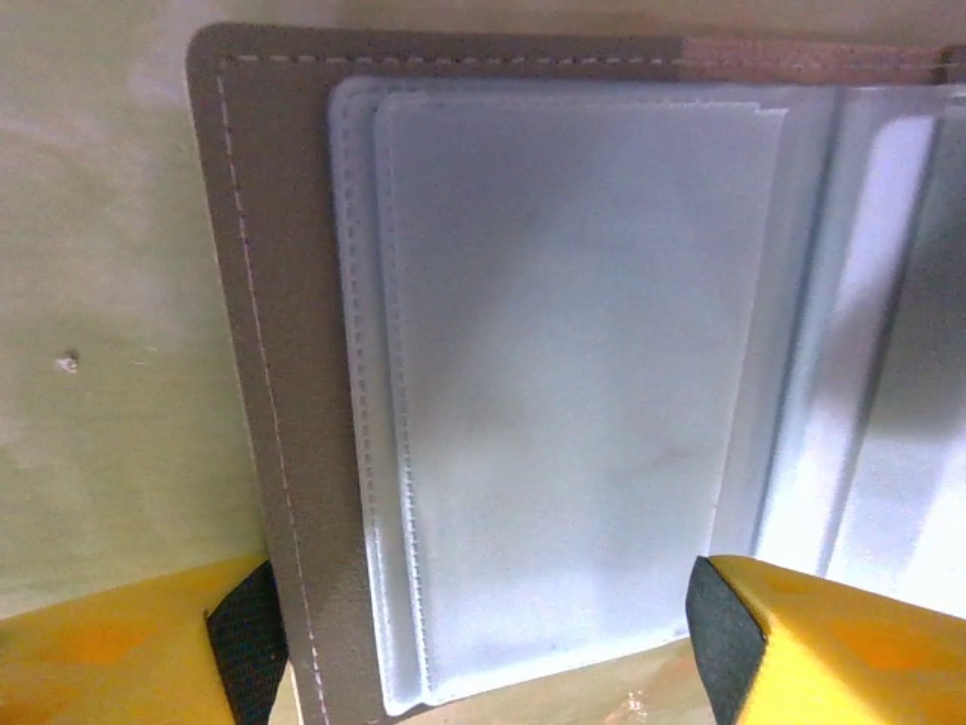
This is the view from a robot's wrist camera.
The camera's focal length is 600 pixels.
- How far vertically does the card holder located at column 273, row 302 sit from the gripper's forward line, in the gripper's own frame? Use a full sentence.
- To bring the jaws onto the card holder located at column 273, row 302 vertically in the wrist view, the gripper should travel 45 millimetres up.
- Give me the side offset to the card holder located at column 273, row 302, measured from the fingertips. Use a full sentence.
- Lining my fingers up with the card holder located at column 273, row 302 takes a sideways move of 25 millimetres left.
